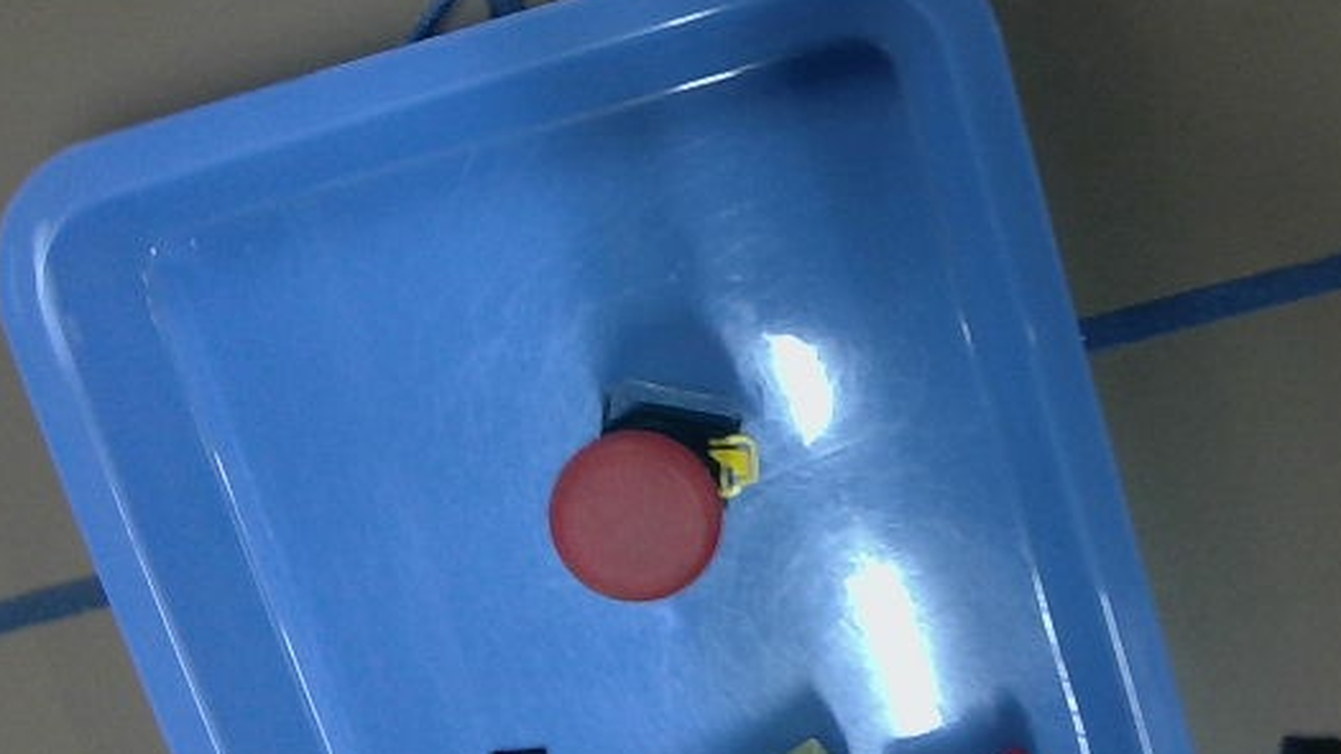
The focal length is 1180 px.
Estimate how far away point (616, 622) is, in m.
0.334
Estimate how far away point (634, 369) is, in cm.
32.3
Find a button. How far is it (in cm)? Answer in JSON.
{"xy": [650, 502], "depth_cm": 25.3}
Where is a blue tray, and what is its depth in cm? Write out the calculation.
Location: (376, 315)
Edge pixels: (144, 682), (1101, 422)
Apparent size = √((1101 - 144)² + (682 - 422)²) = 992 px
Physical size ≈ 25.3 cm
Depth = focal length · physical size / apparent size = 1180 · 25.3 / 992 = 30.1 cm
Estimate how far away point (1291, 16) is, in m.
0.316
